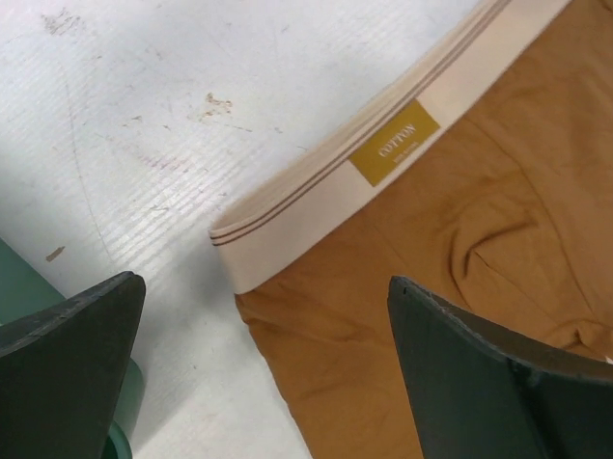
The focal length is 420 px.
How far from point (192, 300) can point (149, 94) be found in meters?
0.12

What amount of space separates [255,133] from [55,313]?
170 millimetres

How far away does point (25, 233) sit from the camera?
8.79 inches

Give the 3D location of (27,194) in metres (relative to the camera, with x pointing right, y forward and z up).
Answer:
(-0.157, 0.223, 0.020)

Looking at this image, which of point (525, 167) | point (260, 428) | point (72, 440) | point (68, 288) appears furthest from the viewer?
point (525, 167)

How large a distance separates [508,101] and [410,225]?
0.10m

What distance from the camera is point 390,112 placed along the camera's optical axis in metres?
0.26

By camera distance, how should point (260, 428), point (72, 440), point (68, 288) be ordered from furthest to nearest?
point (260, 428) > point (68, 288) > point (72, 440)

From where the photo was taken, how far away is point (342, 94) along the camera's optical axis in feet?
0.83

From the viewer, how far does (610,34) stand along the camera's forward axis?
0.929ft

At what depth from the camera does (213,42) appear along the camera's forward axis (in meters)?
0.24

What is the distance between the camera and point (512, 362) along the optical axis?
0.07 meters

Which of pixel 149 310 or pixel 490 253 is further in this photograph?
pixel 490 253

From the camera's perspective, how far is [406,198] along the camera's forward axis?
260 mm

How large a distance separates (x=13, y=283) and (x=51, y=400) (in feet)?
0.42

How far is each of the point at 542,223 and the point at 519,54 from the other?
108 millimetres

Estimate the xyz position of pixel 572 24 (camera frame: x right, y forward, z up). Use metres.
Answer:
(0.170, 0.278, 0.131)

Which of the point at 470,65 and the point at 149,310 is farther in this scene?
the point at 470,65

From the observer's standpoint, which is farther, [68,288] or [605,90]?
[605,90]

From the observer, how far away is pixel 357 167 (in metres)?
0.25

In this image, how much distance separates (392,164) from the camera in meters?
0.26

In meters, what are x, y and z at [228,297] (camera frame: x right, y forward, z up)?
(-0.047, 0.246, -0.041)

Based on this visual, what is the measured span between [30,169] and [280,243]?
14.8 centimetres
